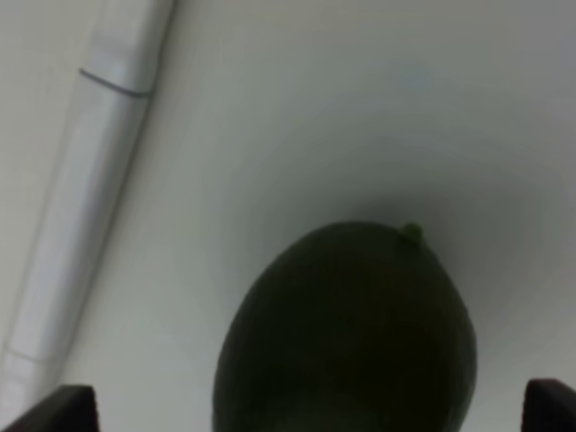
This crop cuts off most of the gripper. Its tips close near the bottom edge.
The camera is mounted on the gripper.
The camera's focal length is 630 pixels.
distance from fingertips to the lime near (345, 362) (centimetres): 1.5
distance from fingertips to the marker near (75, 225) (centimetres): 10.5
